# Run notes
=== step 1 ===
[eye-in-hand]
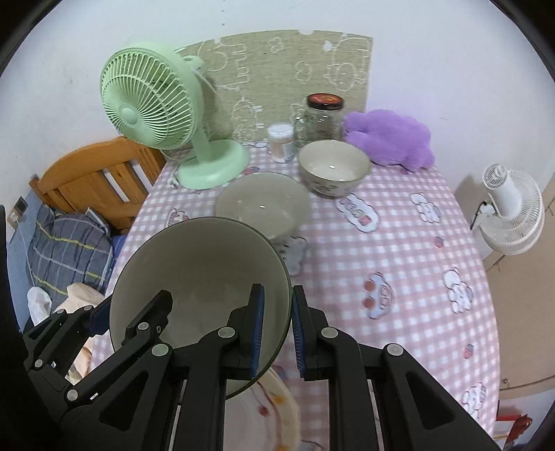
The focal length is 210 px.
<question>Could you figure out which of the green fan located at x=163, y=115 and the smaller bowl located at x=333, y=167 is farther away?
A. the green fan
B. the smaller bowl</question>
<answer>B</answer>
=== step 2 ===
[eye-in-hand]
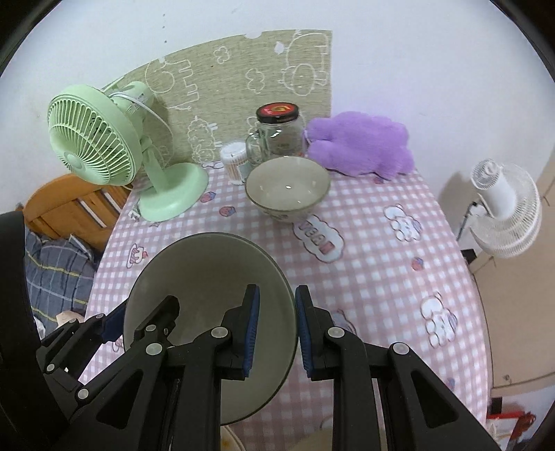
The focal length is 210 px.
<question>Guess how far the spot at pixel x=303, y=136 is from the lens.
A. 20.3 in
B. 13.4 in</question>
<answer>B</answer>
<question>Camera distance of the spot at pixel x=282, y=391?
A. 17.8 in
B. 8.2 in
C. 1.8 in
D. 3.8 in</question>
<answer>B</answer>
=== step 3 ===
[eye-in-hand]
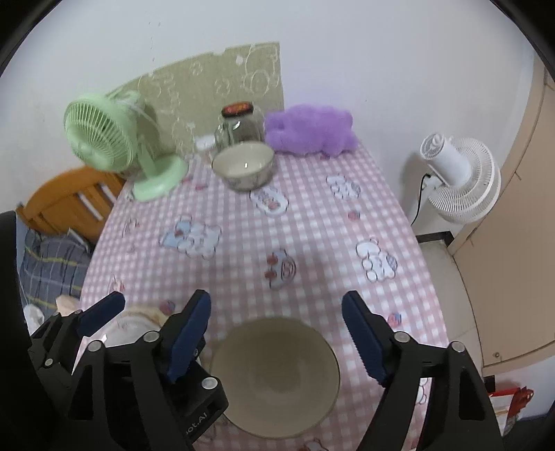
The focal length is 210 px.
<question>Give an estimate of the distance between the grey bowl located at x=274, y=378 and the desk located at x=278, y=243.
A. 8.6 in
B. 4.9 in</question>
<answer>A</answer>
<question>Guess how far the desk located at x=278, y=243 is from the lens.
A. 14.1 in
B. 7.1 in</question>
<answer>A</answer>
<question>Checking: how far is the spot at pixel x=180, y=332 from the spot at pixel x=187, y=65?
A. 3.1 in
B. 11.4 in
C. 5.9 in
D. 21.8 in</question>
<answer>D</answer>
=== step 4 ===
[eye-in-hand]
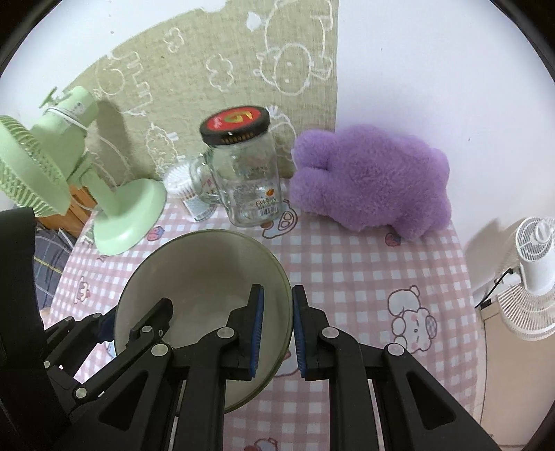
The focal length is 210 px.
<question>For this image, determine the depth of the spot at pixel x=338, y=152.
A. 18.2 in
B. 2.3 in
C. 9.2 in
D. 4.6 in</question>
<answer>C</answer>
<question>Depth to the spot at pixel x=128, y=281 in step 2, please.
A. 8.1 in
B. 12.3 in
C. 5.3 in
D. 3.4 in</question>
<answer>B</answer>
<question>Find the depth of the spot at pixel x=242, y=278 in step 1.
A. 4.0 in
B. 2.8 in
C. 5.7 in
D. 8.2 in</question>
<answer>C</answer>
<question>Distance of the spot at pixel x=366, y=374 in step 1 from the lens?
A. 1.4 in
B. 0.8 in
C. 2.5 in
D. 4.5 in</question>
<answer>C</answer>
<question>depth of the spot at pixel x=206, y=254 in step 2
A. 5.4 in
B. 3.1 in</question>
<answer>A</answer>
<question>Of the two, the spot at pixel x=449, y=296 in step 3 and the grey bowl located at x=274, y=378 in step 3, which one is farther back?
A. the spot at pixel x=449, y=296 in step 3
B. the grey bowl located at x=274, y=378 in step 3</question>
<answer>A</answer>
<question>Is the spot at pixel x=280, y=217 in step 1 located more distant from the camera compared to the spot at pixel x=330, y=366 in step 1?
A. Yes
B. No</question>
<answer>A</answer>
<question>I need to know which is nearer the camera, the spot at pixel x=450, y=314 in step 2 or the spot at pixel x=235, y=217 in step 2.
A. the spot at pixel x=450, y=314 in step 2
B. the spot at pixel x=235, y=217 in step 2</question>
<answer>A</answer>
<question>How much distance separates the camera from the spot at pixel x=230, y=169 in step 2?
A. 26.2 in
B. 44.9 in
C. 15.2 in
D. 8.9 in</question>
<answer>C</answer>
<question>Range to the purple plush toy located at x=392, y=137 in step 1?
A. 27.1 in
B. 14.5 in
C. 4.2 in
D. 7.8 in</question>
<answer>B</answer>
